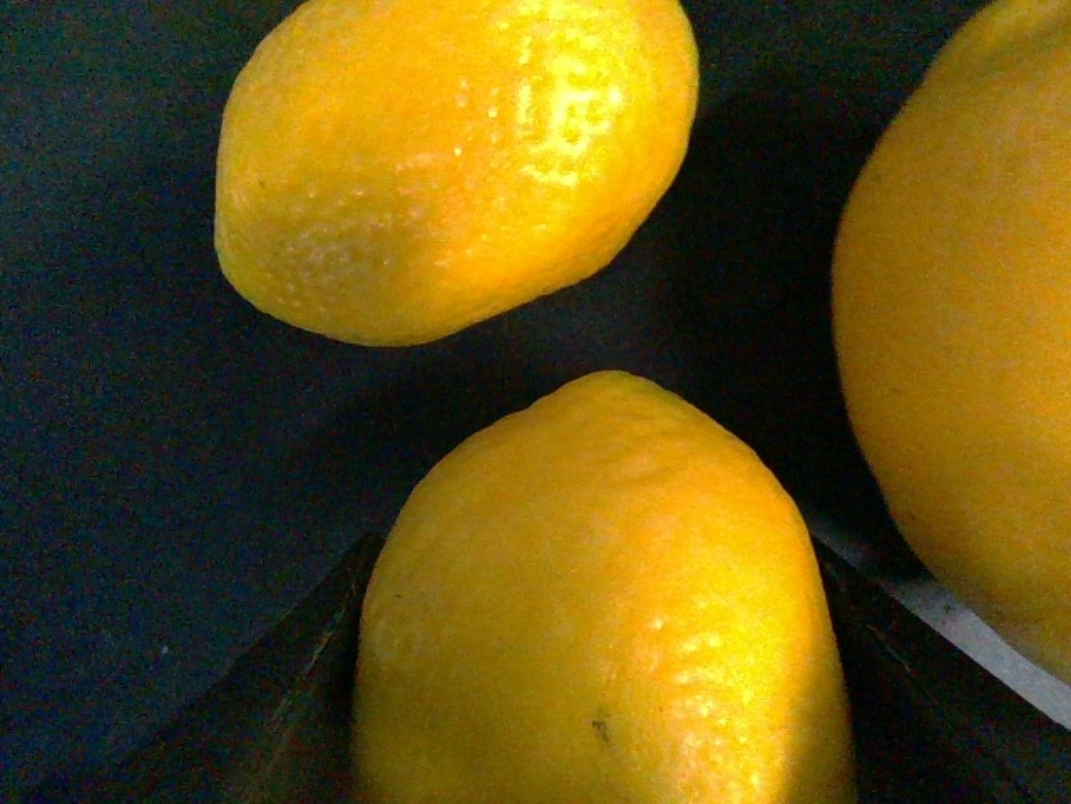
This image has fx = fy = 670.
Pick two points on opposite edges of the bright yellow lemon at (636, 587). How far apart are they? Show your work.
Real span ≈ 5.3 cm
Edge pixels: (368, 587), (822, 587)
Span in pixels = 822 − 368 = 454 px
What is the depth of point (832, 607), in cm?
8.4
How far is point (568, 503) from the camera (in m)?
0.070
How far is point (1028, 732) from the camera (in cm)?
6.4
